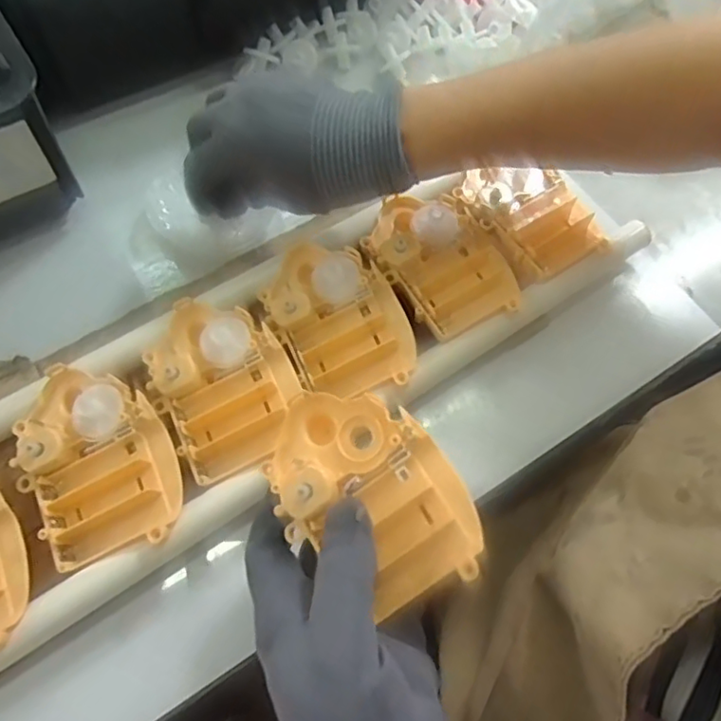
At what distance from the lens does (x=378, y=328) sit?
0.354 meters

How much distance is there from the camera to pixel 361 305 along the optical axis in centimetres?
35.6

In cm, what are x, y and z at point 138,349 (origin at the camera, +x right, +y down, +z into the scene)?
(-12.6, -0.6, 34.7)

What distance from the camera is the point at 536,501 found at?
0.432 m

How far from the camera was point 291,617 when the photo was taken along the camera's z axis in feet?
0.779

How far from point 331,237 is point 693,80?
208 mm

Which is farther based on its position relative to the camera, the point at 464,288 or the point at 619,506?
the point at 464,288

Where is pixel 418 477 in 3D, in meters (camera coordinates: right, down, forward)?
(0.026, 0.052, 0.268)

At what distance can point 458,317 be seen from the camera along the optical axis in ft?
1.183

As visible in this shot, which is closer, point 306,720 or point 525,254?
point 306,720

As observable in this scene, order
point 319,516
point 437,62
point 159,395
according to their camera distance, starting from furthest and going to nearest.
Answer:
point 437,62 → point 159,395 → point 319,516

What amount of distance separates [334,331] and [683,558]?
0.213m

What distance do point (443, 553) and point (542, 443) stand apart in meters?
0.160

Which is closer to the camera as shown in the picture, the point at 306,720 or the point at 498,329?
the point at 306,720

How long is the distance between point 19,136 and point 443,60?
1.024ft

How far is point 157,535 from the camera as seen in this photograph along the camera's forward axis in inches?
11.60

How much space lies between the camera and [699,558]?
0.197m

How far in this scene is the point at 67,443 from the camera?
0.311 metres

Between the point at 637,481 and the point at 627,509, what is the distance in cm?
1.6

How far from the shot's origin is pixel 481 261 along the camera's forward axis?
0.375 m

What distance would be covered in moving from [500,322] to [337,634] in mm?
208

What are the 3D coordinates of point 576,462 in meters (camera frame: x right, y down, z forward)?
(0.149, 0.070, 0.420)

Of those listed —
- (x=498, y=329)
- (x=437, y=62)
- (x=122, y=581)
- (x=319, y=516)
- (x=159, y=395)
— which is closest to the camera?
(x=319, y=516)
